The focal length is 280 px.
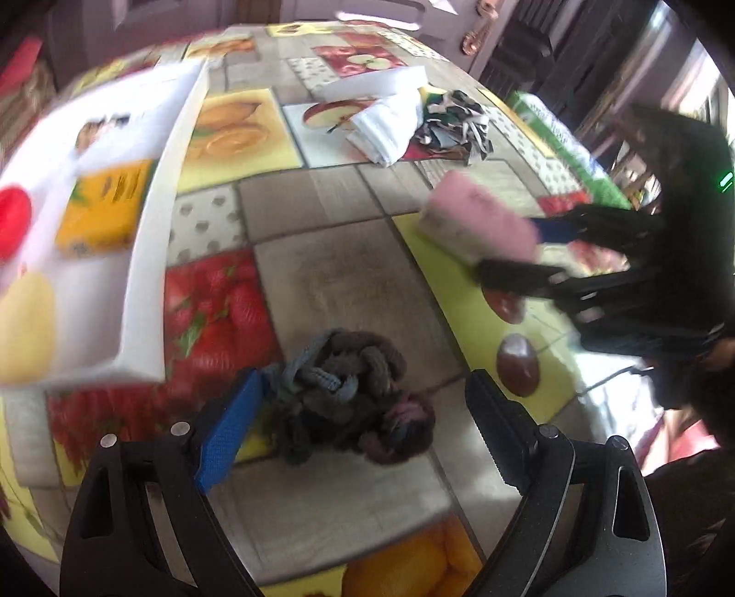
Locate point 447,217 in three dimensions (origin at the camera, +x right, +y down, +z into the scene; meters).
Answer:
(0.043, -0.042, 0.135)

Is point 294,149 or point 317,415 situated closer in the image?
point 317,415

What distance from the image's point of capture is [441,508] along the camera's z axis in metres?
0.106

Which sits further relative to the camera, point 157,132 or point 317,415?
point 157,132

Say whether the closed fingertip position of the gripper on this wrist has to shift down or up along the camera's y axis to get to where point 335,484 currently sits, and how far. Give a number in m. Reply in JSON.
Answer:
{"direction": "down", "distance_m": 0.046}

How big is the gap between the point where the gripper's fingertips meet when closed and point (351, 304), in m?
0.035

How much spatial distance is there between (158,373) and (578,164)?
0.678 m

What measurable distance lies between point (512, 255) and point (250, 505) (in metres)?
0.174

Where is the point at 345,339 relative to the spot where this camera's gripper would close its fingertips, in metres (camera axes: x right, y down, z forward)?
(-0.007, -0.019, -0.020)

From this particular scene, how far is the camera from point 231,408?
0.082 m

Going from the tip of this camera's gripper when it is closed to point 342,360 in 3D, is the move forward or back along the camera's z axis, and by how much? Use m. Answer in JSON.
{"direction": "back", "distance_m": 0.025}

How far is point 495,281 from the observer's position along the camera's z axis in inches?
5.44

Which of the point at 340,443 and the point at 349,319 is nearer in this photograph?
the point at 340,443

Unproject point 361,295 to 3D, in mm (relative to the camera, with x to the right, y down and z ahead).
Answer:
(-1, -2, 146)

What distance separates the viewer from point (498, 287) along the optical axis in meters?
0.139

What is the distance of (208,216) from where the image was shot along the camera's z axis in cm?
14.6

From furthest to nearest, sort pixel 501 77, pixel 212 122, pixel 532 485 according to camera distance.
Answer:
pixel 501 77
pixel 212 122
pixel 532 485

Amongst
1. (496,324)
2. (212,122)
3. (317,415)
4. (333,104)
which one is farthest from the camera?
(333,104)

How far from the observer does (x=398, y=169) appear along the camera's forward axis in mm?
198

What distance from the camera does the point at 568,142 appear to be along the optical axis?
0.416 meters

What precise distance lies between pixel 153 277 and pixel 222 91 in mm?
246

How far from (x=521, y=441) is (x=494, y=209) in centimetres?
12.0

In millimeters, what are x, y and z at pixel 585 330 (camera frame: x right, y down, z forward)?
(90, 12, 87)

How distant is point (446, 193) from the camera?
0.137 m

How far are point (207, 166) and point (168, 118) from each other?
0.343 ft

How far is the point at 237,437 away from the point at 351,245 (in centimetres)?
11.5

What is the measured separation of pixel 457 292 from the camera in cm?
16.0
